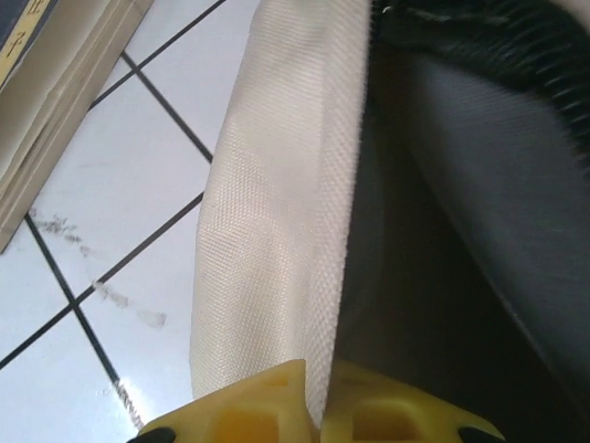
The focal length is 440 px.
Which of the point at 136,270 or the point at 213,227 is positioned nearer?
the point at 213,227

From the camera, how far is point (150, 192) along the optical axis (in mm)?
233

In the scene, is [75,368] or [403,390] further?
[75,368]

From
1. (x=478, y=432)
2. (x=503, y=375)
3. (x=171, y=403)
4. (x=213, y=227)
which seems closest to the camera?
(x=478, y=432)

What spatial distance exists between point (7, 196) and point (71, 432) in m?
0.127

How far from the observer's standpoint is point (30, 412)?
20.7cm

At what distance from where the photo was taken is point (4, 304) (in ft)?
0.756

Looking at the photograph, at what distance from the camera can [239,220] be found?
12.3cm

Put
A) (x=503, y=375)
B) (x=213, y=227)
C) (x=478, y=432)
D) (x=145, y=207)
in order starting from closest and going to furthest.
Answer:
(x=478, y=432), (x=213, y=227), (x=503, y=375), (x=145, y=207)

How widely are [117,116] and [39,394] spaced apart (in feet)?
0.501

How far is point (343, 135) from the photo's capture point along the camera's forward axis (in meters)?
0.075

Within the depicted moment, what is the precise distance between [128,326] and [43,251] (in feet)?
0.230

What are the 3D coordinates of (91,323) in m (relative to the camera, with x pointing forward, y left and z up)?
(0.215, 0.100, -0.050)

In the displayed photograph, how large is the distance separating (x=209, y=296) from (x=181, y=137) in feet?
0.447

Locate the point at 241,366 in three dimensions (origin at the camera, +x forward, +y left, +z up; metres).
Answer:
(0.122, 0.015, -0.041)

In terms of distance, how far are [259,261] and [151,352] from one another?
0.367ft

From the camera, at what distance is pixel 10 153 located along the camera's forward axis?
0.233 m

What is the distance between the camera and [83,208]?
23.9cm

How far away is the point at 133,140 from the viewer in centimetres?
24.7

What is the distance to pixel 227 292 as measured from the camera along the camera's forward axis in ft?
0.408

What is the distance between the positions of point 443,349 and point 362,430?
3.69 inches

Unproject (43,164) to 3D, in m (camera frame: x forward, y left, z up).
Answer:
(0.248, 0.142, 0.032)
